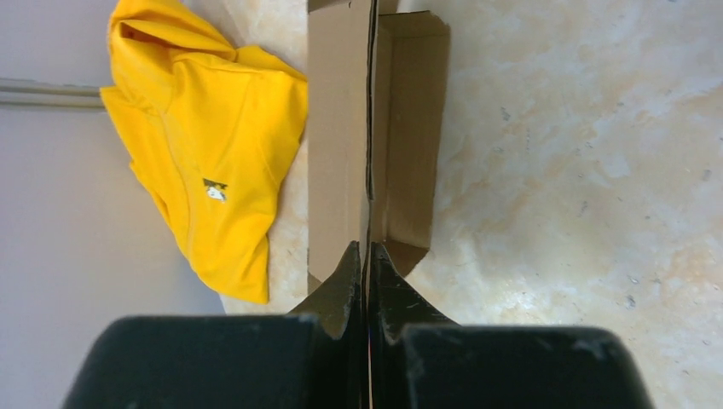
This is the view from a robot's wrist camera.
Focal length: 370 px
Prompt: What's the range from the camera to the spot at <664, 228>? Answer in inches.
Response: about 8.3 in

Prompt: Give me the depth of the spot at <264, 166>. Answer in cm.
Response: about 37.8 cm

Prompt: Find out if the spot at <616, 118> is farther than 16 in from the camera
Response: no

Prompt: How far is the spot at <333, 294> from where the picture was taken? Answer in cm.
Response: about 9.1 cm

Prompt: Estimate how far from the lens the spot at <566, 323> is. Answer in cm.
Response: about 25.4 cm

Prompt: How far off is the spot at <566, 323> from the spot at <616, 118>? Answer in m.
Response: about 0.139 m

